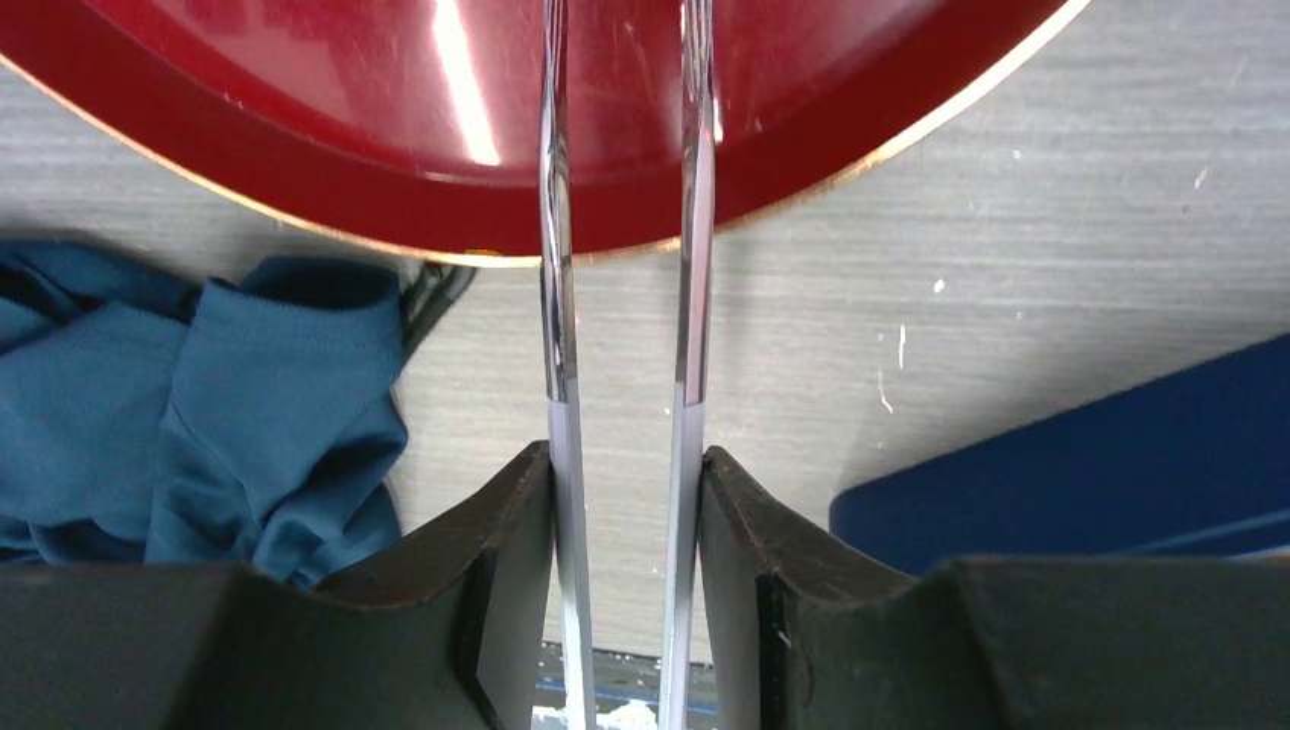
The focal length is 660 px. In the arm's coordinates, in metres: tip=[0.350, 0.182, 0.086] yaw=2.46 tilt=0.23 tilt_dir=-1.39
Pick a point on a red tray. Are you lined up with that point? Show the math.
Red tray: pixel (343, 110)
Where the gripper would land: (668, 273)
Offset right in the picture ≈ -0.092 m
Offset up in the picture ≈ 0.048 m
Picture right, in the arm's axes = (cos(yaw), sin(yaw)) = (cos(2.46), sin(2.46)) = (-0.777, 0.630)
Picture up, in the arm's axes = (-sin(yaw), cos(yaw)) = (-0.630, -0.777)
Move = offset right × picture right + offset up × picture up = -0.092 × (-0.777, 0.630) + 0.048 × (-0.630, -0.777) = (0.041, -0.095) m
New position = tip + move = (0.350, 0.182) + (0.041, -0.095) = (0.391, 0.087) m
Distance to move = √(0.041² + (-0.095)²) = 0.103 m
Lined up (within 0.02 m)? 0.103 ≥ 0.02, so no
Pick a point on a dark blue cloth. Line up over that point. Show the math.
Dark blue cloth: pixel (203, 434)
Where the gripper would land: (668, 273)
Offset right in the picture ≈ -0.176 m
Offset up in the picture ≈ -0.072 m
Picture right, in the arm's axes = (cos(yaw), sin(yaw)) = (cos(2.46), sin(2.46)) = (-0.777, 0.630)
Picture up, in the arm's axes = (-sin(yaw), cos(yaw)) = (-0.630, -0.777)
Move = offset right × picture right + offset up × picture up = -0.176 × (-0.777, 0.630) + (-0.072) × (-0.630, -0.777) = (0.182, -0.055) m
New position = tip + move = (0.350, 0.182) + (0.182, -0.055) = (0.532, 0.127) m
Distance to move = √(0.182² + (-0.055)²) = 0.190 m
Already lined up (within 0.02 m)? 0.190 ≥ 0.02, so no
